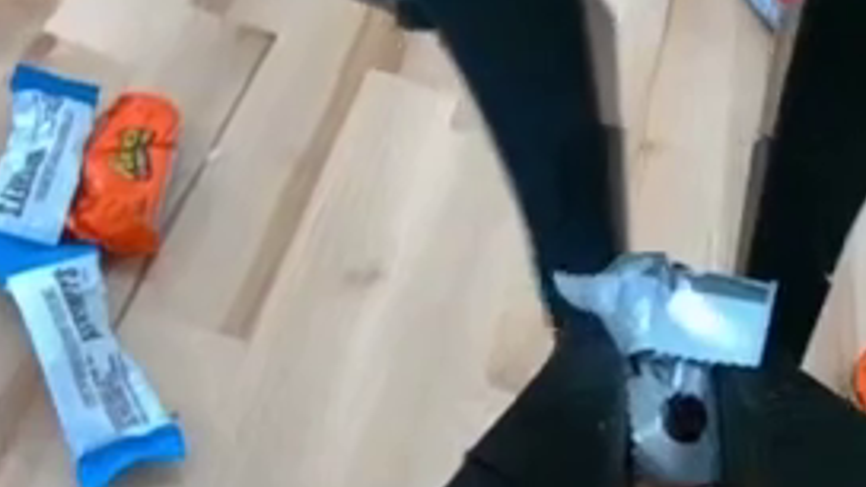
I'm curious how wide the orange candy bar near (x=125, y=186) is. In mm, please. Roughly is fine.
29 mm
